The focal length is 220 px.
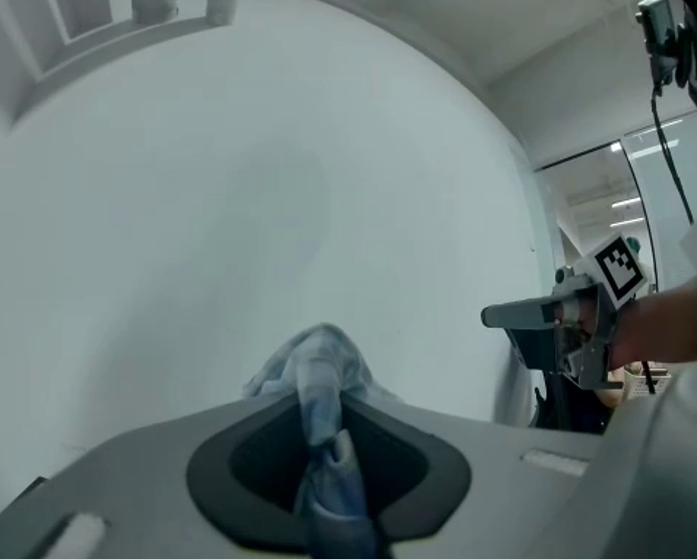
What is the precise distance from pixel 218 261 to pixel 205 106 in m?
0.37

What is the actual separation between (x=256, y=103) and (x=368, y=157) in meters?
0.33

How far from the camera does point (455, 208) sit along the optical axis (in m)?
0.77

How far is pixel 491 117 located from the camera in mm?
1295

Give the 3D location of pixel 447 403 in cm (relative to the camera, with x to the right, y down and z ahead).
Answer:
(33.9, 40.7, 65.7)

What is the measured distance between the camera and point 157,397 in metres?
0.27

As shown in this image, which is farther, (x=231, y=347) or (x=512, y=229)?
(x=512, y=229)

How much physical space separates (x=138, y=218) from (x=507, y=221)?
1.47m

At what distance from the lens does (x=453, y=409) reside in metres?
0.68

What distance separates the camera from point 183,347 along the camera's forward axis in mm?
311

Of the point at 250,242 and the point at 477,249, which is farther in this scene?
the point at 477,249

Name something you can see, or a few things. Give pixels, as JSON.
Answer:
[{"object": "cloth", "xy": [323, 457]}]

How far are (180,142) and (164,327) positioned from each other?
1.209ft

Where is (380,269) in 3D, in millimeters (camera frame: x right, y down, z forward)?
(80, -24, 549)

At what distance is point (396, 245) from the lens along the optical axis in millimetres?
588

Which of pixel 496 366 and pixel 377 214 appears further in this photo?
pixel 496 366

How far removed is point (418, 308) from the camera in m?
0.61

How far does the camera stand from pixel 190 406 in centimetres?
30.2
